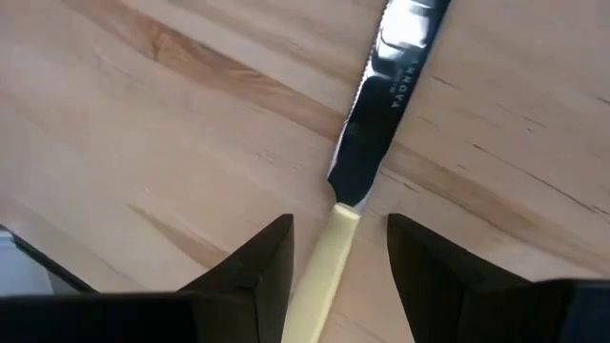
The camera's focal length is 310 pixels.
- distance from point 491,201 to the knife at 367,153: 34 mm
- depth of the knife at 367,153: 86 mm
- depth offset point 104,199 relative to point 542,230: 69 mm
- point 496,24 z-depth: 63 mm
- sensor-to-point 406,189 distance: 87 mm
